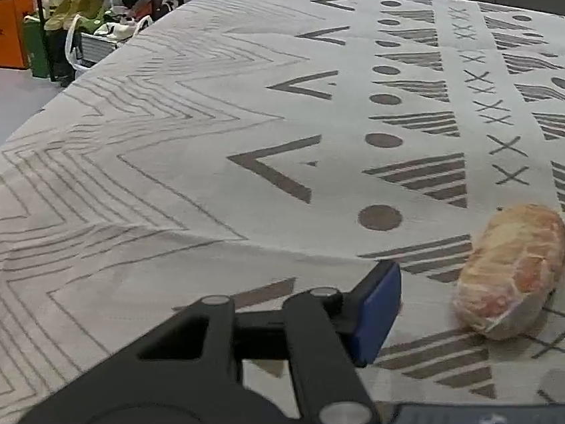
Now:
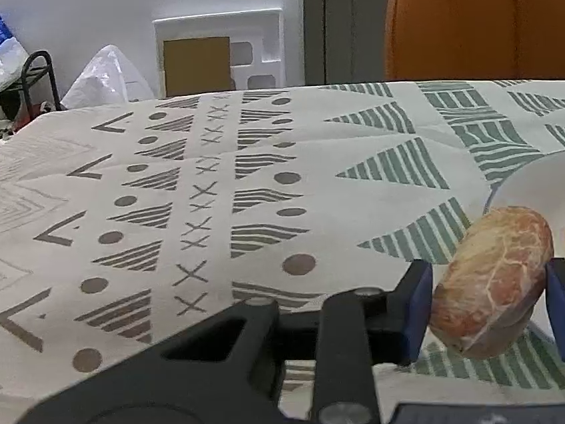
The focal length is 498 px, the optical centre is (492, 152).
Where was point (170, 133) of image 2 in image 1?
[412, 20]
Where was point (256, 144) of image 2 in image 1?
[517, 48]
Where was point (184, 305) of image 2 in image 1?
[503, 175]
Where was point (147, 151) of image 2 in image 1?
[393, 31]
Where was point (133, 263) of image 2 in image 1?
[427, 126]
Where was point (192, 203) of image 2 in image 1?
[470, 86]
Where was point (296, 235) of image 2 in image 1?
out of view
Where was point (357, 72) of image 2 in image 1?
hidden
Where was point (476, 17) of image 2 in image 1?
out of view
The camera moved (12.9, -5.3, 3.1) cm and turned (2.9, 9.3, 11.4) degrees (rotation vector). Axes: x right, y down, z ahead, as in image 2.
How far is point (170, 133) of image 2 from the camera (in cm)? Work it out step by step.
Match in image 1: (412, 20)
Lens distortion: too large to triangulate
Depth: about 36.6 cm
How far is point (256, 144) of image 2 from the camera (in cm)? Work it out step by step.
Match in image 1: (517, 48)
Lens distortion: too large to triangulate
Depth: about 36.5 cm
